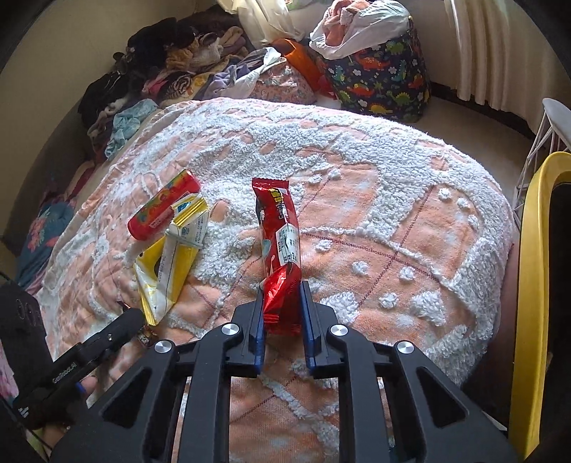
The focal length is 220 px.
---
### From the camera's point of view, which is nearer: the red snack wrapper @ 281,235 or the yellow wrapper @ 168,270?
The red snack wrapper

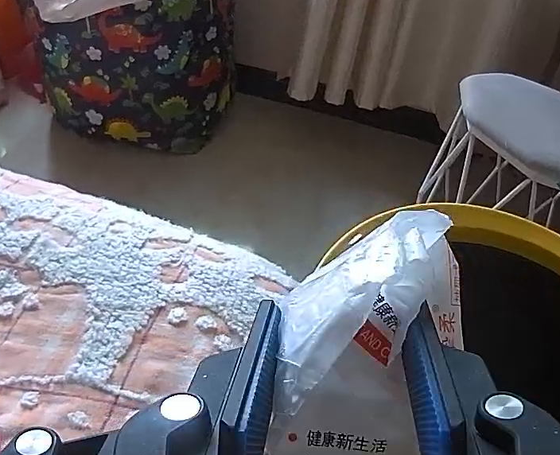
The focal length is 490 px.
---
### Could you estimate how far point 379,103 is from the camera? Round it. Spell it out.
One hundred twenty-nine centimetres

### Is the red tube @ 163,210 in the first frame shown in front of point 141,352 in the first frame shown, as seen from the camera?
No

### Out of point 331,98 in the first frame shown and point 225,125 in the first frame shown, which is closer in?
Point 225,125 in the first frame shown

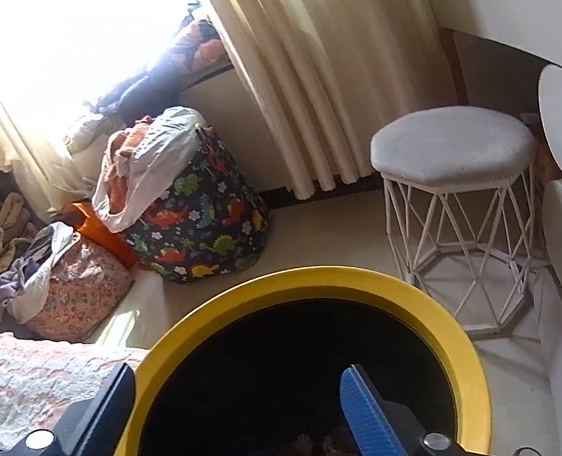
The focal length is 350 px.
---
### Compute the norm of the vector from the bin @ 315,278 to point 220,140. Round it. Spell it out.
One hundred fifteen centimetres

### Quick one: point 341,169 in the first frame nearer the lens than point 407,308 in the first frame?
No

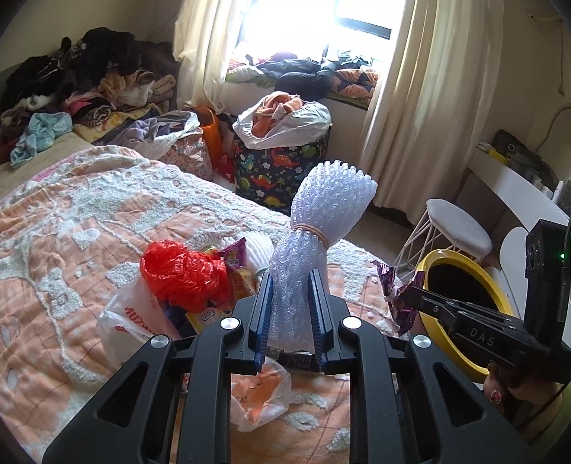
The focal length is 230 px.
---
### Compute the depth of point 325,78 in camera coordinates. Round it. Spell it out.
One hundred thirteen centimetres

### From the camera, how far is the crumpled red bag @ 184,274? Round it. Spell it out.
Sixteen centimetres

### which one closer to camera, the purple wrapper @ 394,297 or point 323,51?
The purple wrapper @ 394,297

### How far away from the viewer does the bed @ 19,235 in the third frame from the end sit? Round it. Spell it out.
Twenty-eight centimetres

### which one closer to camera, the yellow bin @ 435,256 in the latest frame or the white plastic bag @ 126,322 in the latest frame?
The white plastic bag

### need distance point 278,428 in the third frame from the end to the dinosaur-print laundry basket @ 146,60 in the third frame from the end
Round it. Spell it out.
One hundred four centimetres

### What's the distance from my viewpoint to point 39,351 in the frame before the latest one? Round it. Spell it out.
Forty-two centimetres

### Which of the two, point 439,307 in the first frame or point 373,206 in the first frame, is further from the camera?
Point 373,206 in the first frame

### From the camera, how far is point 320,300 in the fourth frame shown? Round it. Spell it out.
Nine centimetres

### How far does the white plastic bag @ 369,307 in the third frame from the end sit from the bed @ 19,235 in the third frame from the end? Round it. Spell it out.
Twenty-six centimetres

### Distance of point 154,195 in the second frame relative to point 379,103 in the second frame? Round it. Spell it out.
Sixty-five centimetres

